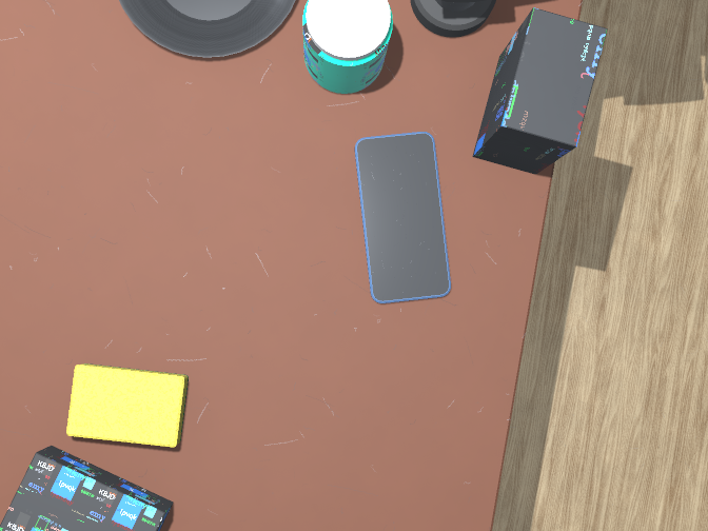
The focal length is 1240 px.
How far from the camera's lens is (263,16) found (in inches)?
43.54

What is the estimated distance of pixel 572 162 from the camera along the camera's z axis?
6.529 ft

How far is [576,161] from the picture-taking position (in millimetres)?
1990

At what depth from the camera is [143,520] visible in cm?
103.3

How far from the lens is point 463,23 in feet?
3.575

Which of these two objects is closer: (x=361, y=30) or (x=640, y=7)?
(x=361, y=30)

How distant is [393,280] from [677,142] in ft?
3.413

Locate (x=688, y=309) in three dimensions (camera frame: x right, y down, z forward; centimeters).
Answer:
(53.8, 7.0, 198.5)

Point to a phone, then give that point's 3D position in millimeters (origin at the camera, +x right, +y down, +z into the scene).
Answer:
[402,217], at (44, -43, 1107)

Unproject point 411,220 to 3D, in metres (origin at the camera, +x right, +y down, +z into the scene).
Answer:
(0.051, -0.040, 1.107)

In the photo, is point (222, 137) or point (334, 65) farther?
point (222, 137)

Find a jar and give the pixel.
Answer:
[346, 42]

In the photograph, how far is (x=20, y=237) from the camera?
3.620ft

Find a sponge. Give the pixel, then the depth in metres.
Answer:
(128, 405), 1.062 metres

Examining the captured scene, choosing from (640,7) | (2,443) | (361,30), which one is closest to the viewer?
(361,30)

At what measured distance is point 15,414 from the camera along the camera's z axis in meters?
1.096

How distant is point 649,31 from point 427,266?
3.479 ft

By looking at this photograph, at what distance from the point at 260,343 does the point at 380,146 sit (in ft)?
0.672

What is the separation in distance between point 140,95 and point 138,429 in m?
0.294

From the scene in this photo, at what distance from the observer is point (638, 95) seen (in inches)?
78.69

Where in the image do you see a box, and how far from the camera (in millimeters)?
(539,92), 945 millimeters
